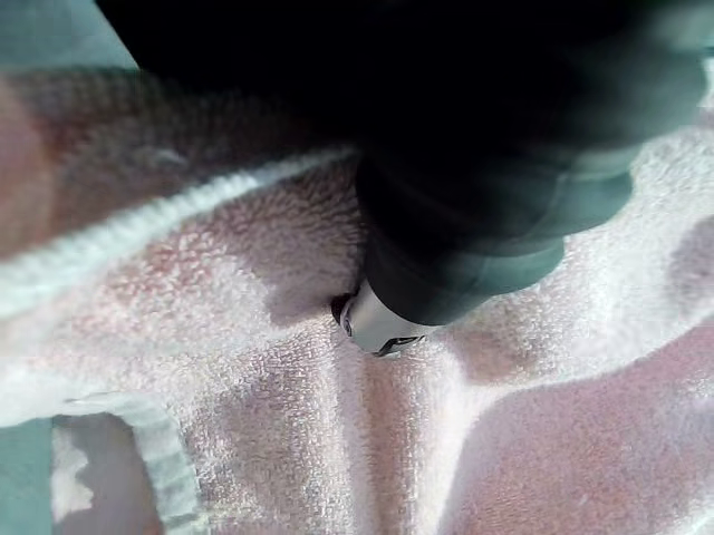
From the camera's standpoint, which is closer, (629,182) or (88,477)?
(629,182)

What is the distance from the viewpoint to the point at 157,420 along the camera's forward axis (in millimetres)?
123

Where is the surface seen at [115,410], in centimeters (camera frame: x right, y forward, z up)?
(-9.2, 12.4, -4.9)

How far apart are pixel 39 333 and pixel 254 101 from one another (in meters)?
0.103

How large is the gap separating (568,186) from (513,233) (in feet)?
0.053

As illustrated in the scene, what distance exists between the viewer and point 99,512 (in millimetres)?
131

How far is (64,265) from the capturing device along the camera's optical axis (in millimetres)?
103

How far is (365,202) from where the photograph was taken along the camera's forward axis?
0.261 ft

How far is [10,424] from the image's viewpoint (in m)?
0.119

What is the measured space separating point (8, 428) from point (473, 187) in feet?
0.577

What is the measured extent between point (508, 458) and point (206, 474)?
4.42 inches

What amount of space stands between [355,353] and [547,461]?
9.0cm

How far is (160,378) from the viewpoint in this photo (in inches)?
4.46

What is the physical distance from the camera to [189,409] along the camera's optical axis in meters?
0.119

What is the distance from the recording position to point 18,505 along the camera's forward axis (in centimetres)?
14.3

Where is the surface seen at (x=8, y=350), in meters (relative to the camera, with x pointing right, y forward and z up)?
(-0.112, 0.104, -0.023)

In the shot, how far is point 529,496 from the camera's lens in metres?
0.135

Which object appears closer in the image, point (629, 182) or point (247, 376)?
point (629, 182)

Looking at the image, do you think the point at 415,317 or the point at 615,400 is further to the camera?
the point at 615,400

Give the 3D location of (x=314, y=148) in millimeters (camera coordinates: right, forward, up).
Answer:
(-15, 99, 38)
